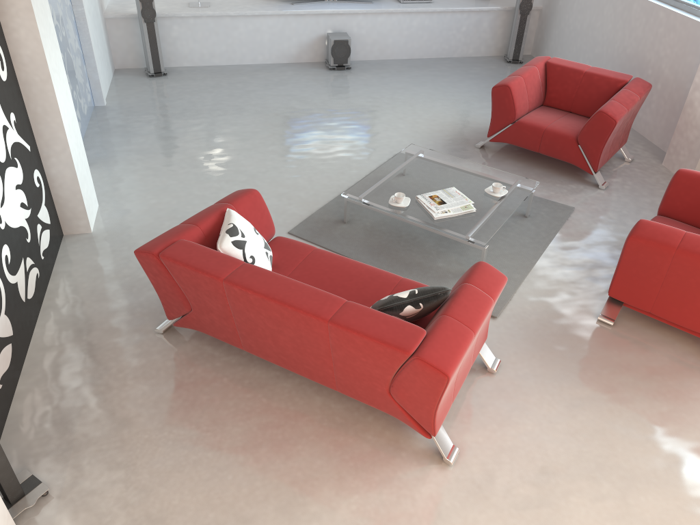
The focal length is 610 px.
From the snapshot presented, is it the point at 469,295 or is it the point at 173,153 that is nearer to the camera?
the point at 469,295

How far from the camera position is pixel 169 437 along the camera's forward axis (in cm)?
309

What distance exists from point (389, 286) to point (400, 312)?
0.59 meters

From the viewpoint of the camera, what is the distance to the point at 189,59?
753cm

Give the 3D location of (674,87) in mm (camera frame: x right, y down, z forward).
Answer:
(3108, -1674, 5809)

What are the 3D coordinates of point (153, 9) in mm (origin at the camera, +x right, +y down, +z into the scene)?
(-2210, -2840, 6816)

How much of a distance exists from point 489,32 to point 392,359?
6.68 metres

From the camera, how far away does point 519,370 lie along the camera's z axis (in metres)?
3.54

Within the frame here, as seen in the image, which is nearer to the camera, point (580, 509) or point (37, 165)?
point (580, 509)

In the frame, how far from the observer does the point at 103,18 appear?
698 cm

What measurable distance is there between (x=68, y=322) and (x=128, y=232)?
1.02 meters

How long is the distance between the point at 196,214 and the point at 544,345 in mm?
2237

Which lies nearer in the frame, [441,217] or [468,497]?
[468,497]

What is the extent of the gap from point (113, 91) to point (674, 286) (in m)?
5.99

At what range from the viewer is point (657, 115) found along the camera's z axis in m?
6.07

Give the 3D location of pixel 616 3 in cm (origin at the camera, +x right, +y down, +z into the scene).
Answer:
(287, -278, 652)

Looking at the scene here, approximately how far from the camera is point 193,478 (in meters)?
2.90

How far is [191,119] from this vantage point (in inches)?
247

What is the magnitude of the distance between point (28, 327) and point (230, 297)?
1443 mm

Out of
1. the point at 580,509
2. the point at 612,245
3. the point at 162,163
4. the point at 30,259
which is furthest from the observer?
the point at 162,163

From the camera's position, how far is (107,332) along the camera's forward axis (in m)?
3.69

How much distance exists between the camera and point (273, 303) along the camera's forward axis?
9.36ft

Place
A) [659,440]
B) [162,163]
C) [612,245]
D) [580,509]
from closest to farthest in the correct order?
[580,509]
[659,440]
[612,245]
[162,163]
